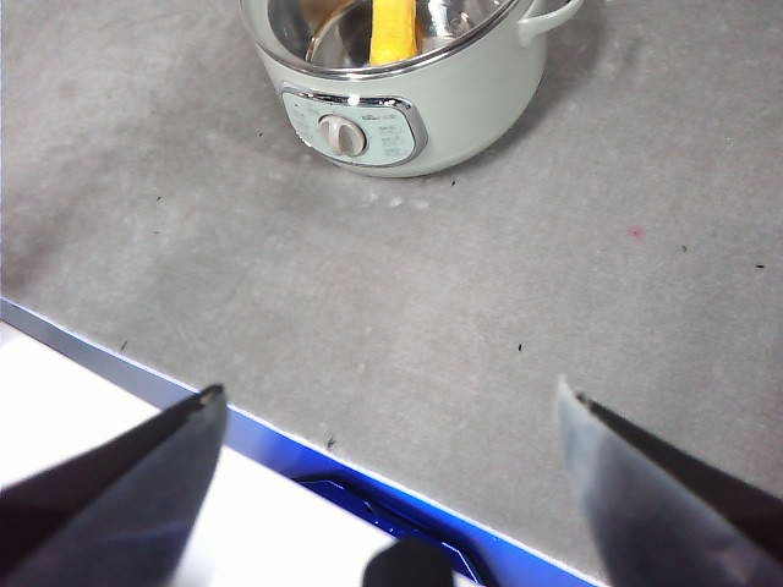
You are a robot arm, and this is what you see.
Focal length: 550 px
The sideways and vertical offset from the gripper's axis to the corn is 6 mm left and 99 mm up.
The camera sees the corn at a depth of 467 mm.
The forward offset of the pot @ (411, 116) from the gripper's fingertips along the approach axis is 317 mm.
